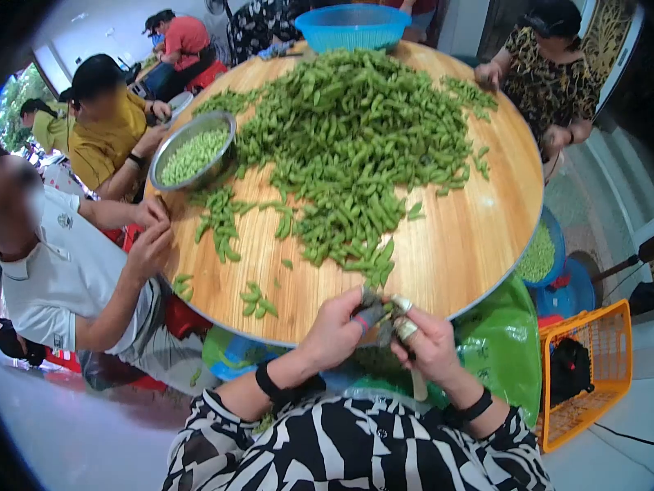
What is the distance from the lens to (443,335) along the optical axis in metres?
0.268

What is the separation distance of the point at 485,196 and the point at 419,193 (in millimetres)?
145

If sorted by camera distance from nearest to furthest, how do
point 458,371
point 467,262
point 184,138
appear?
1. point 458,371
2. point 467,262
3. point 184,138

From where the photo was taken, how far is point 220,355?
493 mm

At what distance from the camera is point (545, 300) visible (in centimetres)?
85.6

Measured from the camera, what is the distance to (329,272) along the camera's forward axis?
0.415 metres

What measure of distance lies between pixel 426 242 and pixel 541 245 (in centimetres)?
72.8

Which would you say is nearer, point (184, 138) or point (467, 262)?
point (467, 262)

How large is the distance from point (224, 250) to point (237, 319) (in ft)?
0.433

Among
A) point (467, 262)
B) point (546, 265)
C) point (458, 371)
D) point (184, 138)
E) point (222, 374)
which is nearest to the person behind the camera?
point (458, 371)

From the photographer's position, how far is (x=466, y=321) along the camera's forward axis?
48.9 centimetres

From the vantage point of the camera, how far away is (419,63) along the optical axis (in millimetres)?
645

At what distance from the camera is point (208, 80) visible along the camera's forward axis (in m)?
1.514

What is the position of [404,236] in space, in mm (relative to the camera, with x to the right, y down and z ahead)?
(134, -17, 421)

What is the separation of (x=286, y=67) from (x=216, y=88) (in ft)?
0.906

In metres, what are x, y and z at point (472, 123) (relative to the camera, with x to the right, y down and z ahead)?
(0.367, -0.322, 0.514)

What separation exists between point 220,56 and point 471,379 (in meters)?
2.508

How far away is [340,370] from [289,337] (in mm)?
124

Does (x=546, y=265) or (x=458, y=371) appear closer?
(x=458, y=371)

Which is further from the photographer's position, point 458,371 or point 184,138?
point 184,138

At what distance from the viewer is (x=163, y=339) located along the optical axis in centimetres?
62.3

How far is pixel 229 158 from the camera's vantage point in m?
0.530

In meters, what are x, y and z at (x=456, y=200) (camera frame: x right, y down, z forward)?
(0.249, -0.089, 0.436)
